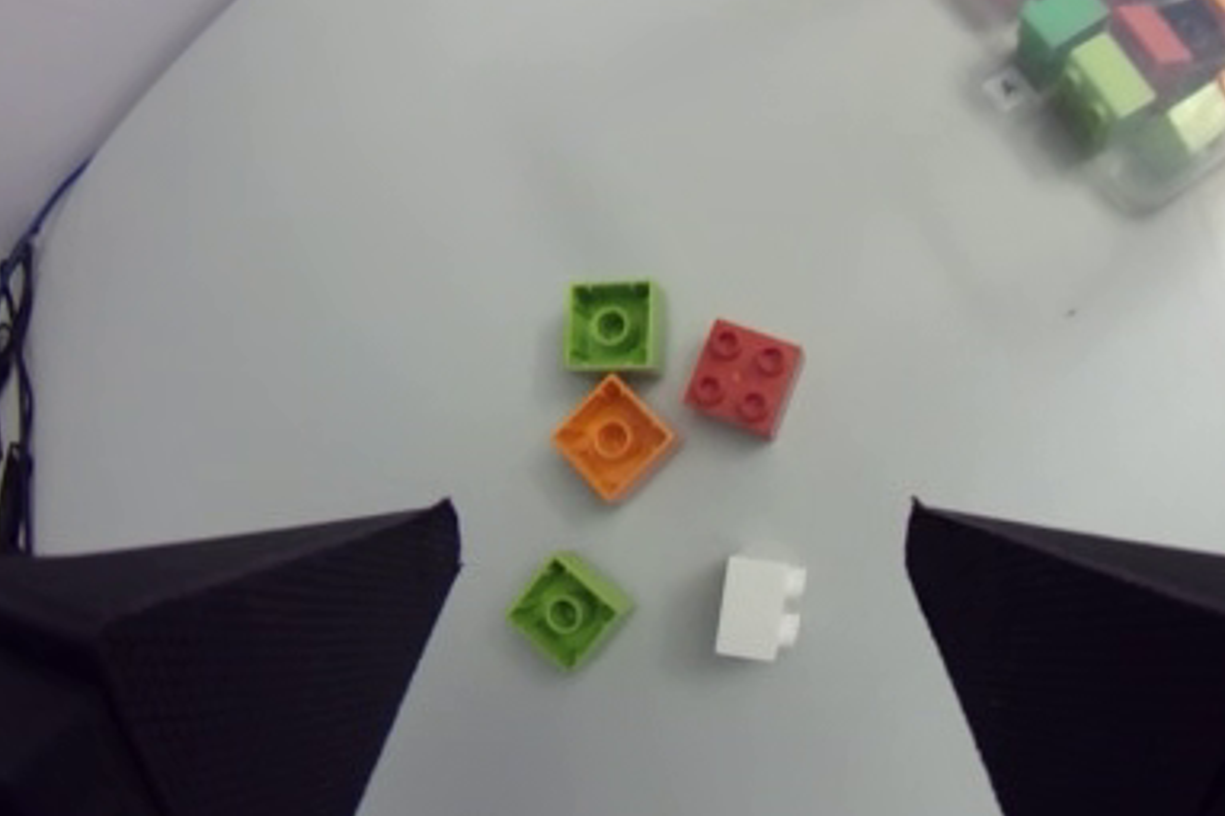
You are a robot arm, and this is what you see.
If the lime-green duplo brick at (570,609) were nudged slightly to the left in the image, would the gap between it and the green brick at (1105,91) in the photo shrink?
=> no
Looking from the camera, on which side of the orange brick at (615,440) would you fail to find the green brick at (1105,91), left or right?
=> left
